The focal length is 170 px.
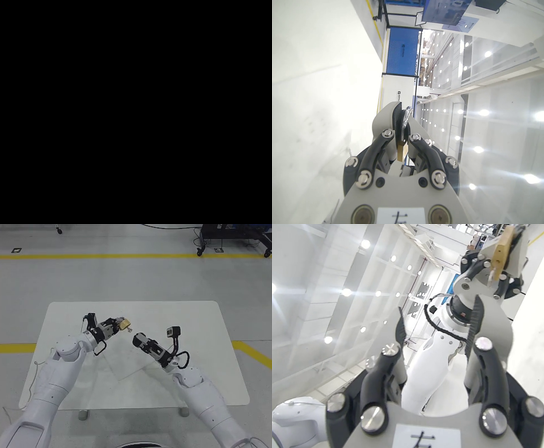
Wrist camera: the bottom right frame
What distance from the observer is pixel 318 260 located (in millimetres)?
3165

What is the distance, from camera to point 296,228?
8.478 feet

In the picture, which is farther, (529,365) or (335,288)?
(335,288)

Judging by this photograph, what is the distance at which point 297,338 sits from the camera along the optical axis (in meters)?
3.657

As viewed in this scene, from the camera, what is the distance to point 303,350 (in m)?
3.932

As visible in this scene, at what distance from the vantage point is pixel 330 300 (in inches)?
148.66

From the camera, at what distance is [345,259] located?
137.08 inches

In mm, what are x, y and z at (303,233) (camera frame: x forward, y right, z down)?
(2721, -1868, -1801)

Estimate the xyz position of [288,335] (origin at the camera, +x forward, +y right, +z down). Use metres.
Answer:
(3.527, -2.430, -0.029)

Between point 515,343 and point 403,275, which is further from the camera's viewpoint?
point 403,275

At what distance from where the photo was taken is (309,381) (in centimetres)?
447.3

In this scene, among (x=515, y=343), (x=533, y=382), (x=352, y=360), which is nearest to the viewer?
(x=533, y=382)

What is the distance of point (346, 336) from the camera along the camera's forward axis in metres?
4.858

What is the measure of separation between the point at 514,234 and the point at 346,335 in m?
5.061

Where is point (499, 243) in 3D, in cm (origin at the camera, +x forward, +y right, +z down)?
(13.4, 8.5, -8.6)

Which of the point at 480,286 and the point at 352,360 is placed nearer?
the point at 480,286

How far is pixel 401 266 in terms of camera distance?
5.376 meters

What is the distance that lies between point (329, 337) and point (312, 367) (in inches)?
31.23

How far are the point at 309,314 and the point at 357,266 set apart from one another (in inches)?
61.57

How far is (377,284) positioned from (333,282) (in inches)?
59.08

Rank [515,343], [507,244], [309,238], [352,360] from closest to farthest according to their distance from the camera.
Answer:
[507,244] → [515,343] → [309,238] → [352,360]

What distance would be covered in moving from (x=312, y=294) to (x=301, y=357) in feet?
4.983

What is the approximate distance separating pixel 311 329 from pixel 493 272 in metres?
4.273
